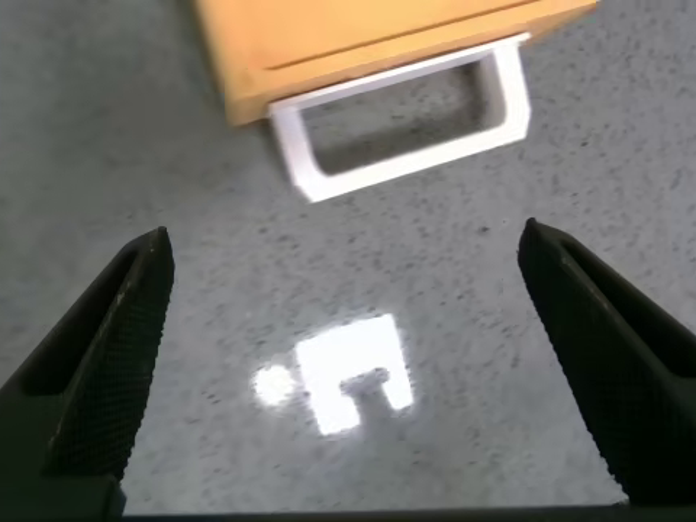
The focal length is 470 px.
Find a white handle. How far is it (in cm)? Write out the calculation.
Pixel: (319, 186)
Endpoints: (283, 155), (525, 86)
Apparent size = sqrt((525 - 283)^2 + (155 - 86)^2) = 252 px
Real size: about 14.7 cm
Distance = focal length * real size / apparent size = 470 * 14.7 / 252 = 27.4 cm
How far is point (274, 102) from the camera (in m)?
0.233
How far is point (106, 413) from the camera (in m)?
0.080
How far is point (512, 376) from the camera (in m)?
0.335
